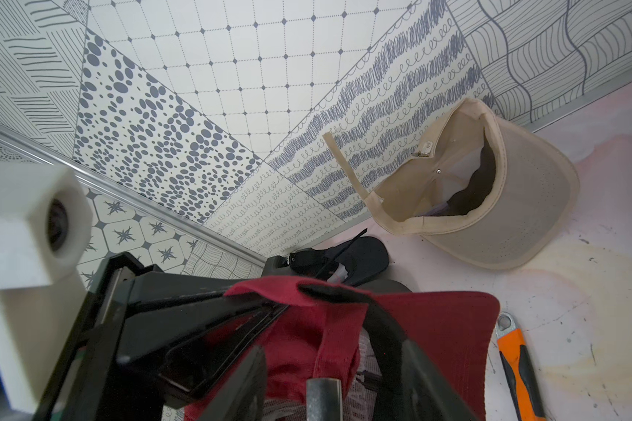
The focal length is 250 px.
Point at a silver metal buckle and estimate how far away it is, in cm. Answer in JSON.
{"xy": [324, 404], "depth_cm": 12.1}
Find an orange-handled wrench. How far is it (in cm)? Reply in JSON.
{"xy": [521, 377], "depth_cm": 26.5}
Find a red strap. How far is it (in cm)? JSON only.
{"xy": [338, 340], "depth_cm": 12.8}
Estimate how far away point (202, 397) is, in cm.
14.1
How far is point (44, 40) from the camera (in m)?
0.420
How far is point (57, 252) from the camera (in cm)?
8.5
